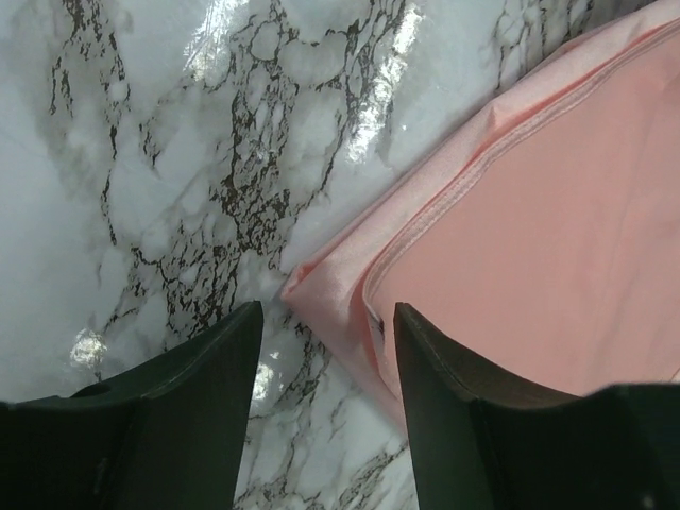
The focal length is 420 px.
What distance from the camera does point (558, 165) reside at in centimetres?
18.5

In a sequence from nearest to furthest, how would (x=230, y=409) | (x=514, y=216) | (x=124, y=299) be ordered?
(x=230, y=409), (x=124, y=299), (x=514, y=216)

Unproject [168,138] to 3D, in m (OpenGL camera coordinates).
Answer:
(-0.055, 0.038, -0.131)

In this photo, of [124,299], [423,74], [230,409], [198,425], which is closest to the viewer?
[198,425]

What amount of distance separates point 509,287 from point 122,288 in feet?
0.526

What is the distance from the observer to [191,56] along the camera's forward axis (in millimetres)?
128

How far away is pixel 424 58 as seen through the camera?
15.8 cm

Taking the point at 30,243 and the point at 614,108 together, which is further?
the point at 614,108

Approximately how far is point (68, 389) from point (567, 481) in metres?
0.149

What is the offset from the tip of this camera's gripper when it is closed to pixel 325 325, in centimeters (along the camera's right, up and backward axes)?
(0.0, -0.6, -1.0)

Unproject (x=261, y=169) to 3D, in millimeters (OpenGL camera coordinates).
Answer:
(-28, 31, -144)

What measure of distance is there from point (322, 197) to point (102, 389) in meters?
0.100

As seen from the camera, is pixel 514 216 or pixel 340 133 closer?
pixel 340 133

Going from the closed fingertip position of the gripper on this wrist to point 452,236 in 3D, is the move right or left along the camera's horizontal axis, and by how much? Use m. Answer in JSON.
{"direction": "right", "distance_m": 0.052}

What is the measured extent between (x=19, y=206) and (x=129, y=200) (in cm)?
2.9

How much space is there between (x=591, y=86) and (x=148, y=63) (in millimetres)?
175

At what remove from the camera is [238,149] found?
139 millimetres

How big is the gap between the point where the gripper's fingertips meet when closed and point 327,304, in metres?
0.006

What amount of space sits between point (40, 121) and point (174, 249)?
0.051 meters

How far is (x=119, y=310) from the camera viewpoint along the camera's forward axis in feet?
0.446

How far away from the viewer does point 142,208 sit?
132 mm

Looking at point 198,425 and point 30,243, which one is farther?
point 30,243

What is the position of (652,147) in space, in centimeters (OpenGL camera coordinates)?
(15.7, 5.7, -20.8)

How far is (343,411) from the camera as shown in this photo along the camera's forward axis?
0.179 metres

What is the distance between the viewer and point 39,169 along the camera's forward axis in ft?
0.392

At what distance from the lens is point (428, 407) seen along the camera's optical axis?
0.281 feet

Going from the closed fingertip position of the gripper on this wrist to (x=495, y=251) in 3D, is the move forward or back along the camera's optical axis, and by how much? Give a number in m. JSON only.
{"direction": "forward", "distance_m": 0.035}
